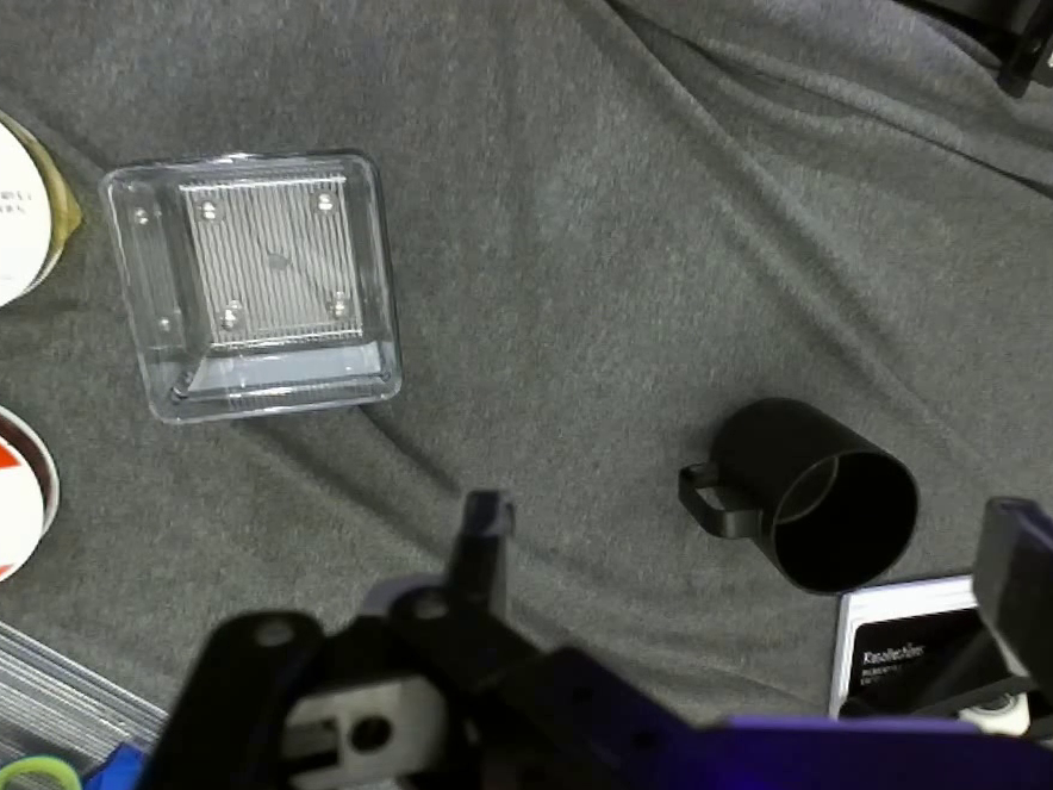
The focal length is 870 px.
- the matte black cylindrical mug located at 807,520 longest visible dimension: 0.123 m.
